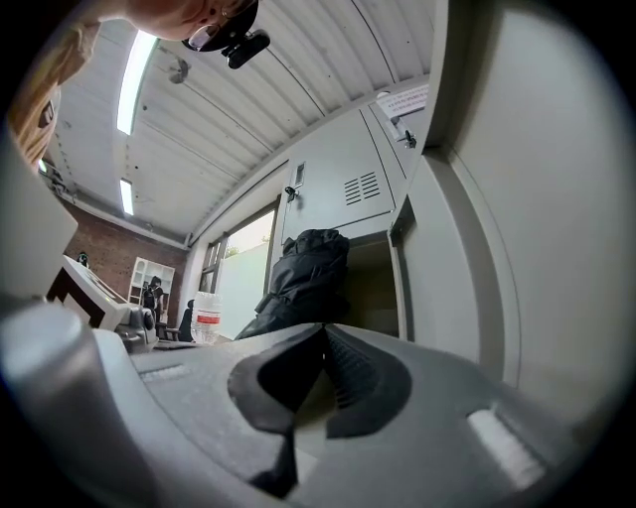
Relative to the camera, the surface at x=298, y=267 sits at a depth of 18 centimeters.
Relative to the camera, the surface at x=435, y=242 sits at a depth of 9 centimeters.
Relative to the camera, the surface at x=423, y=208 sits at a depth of 10 centimeters.
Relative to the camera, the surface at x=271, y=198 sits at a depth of 195 centimeters.
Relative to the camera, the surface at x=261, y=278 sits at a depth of 168 centimeters.
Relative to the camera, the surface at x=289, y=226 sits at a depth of 36 centimeters.
